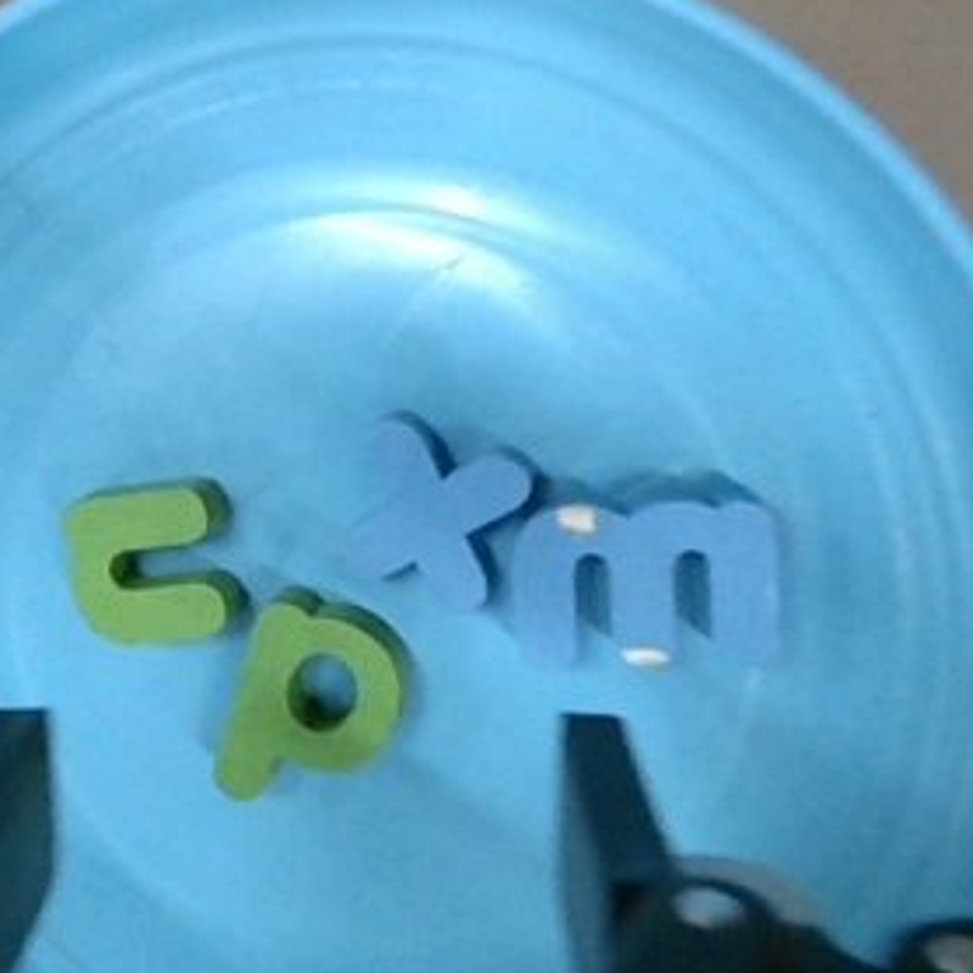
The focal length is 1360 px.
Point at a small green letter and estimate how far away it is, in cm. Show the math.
Location: (278, 726)
Edges: (241, 685), (393, 727)
Size in the image = sqrt((393 - 241)^2 + (727 - 685)^2) = 158 px
True size ≈ 2.3 cm
Distance from the camera = focal length * true size / size in the image = 1360 * 2.3 / 158 = 19.8 cm
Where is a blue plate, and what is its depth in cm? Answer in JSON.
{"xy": [271, 183], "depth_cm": 19.9}
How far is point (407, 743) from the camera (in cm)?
20.5
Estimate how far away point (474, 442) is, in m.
0.199
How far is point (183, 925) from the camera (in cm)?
21.4
